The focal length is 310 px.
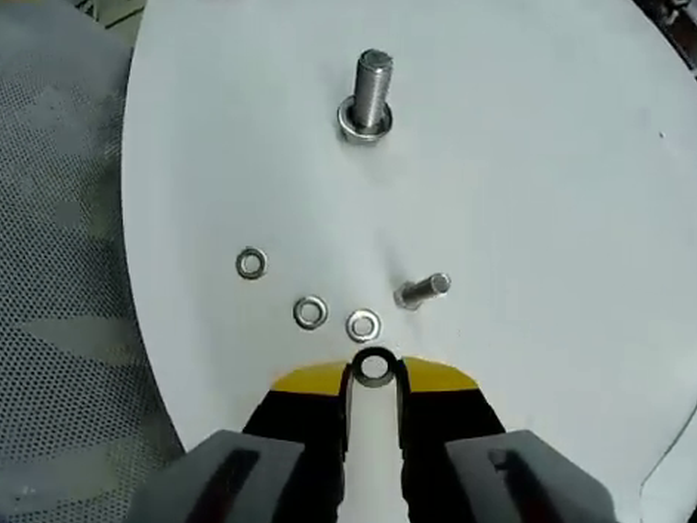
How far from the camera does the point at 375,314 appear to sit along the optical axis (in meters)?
0.18

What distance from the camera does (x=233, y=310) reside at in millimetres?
180

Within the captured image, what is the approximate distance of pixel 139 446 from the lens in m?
0.15

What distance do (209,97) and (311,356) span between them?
20.9 cm

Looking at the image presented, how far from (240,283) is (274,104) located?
0.439 ft

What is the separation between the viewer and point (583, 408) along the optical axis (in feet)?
0.57

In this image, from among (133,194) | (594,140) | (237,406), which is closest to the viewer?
(237,406)

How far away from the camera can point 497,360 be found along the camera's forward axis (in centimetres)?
18.1

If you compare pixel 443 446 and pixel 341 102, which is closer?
pixel 443 446

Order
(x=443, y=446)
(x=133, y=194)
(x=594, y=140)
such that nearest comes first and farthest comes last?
(x=443, y=446)
(x=133, y=194)
(x=594, y=140)

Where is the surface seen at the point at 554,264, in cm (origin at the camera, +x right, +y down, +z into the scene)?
(15.0, 0.6, 19.5)

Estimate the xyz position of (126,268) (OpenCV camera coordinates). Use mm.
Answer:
(-162, 11, 186)

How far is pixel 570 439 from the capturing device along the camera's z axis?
168 millimetres

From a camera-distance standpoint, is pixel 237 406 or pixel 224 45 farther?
pixel 224 45

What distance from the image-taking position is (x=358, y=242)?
0.19 m

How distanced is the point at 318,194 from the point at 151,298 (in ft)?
0.44

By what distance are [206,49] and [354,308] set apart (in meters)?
0.26

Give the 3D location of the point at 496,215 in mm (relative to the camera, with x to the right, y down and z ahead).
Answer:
(103, -30, 200)

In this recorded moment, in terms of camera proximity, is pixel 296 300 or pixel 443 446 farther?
pixel 296 300

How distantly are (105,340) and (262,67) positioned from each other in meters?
0.25

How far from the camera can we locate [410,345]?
181mm

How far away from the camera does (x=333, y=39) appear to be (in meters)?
0.23

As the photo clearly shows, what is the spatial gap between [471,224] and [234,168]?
16.6 centimetres
